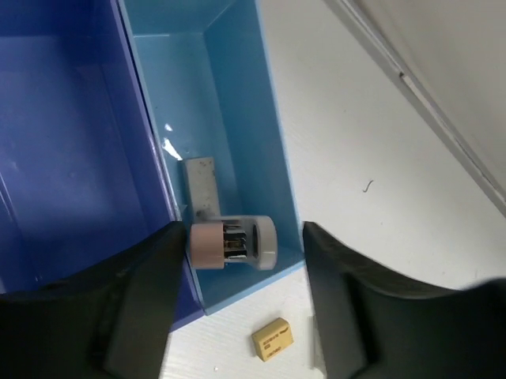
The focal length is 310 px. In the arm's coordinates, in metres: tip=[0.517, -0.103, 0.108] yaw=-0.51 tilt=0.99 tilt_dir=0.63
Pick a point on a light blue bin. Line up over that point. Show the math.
Light blue bin: at (198, 49)
Spot straight below the gripper: (184, 214)
Offset right in the picture ~ 0.012 m
Offset up in the picture ~ 0.119 m
Picture right, in the arm's axes = (cos(yaw), sin(yaw)) = (cos(-0.51), sin(-0.51)) = (0.873, -0.488)
Picture up, in the arm's axes = (-sin(yaw), cos(yaw)) = (0.488, 0.873)
Move = offset right * picture right + offset up * picture up = 0.012 * (0.873, -0.488) + 0.119 * (0.488, 0.873) = (0.069, 0.098) m
New position = tip + move = (0.517, -0.103) + (0.069, 0.098) = (0.586, -0.005) m
Distance to move = sqrt(0.069**2 + 0.098**2) = 0.120 m
Lined up before moving (within 0.02 m)? 0.120 >= 0.02, so no
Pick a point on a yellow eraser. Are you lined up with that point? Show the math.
Yellow eraser: at (273, 339)
Spot straight below the gripper: (184, 214)
Offset right in the picture ~ 0.076 m
Offset up in the picture ~ -0.111 m
Picture right, in the arm's axes = (cos(yaw), sin(yaw)) = (cos(-0.51), sin(-0.51)) = (0.873, -0.488)
Picture up, in the arm's axes = (-sin(yaw), cos(yaw)) = (0.488, 0.873)
Move = offset right * picture right + offset up * picture up = 0.076 * (0.873, -0.488) + (-0.111) * (0.488, 0.873) = (0.012, -0.134) m
New position = tip + move = (0.517, -0.103) + (0.012, -0.134) = (0.529, -0.237) m
Distance to move = sqrt(0.012**2 + (-0.134)**2) = 0.135 m
Lined up (within 0.02 m)? 0.135 >= 0.02, so no
